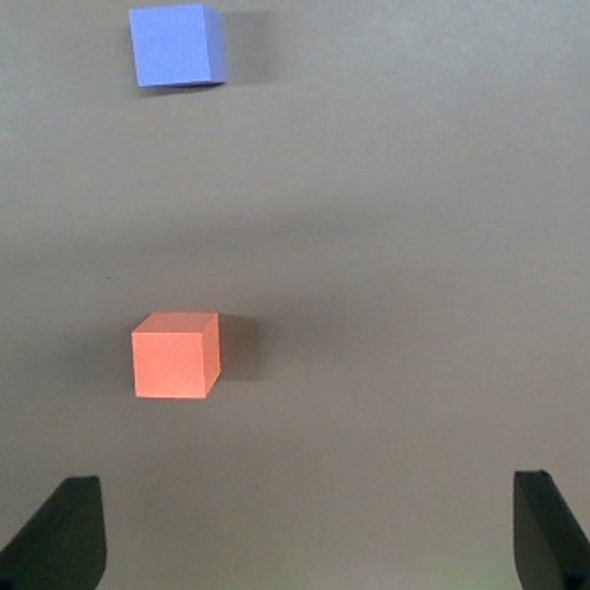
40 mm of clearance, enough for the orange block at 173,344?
No.
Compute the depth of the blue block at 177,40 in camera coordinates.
552 mm or so.
